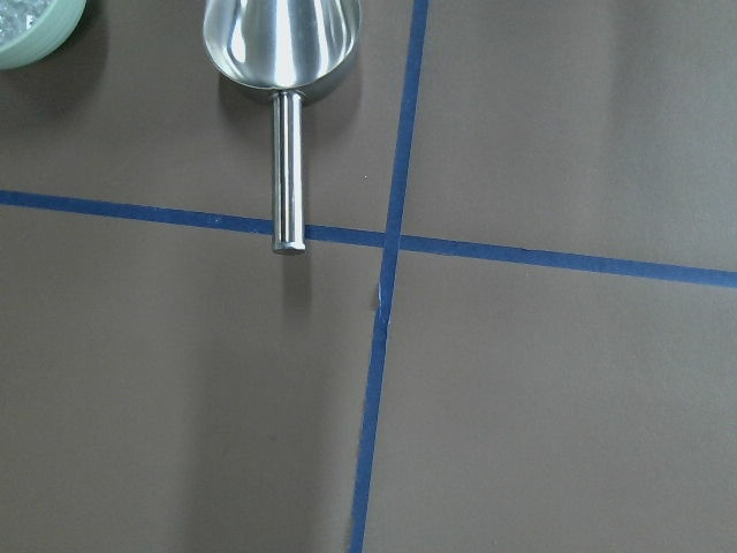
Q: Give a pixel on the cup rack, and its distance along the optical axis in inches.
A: I can't spot any cup rack.
Q: Judge whether the point at [411, 235] lies more than 20 inches away from the camera.
A: no
Q: Where in the image do you see a metal scoop, and how far from the camera (in inches)?
A: [282, 35], 13.3 inches
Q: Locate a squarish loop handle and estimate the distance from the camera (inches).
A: I can't find the squarish loop handle in this picture.
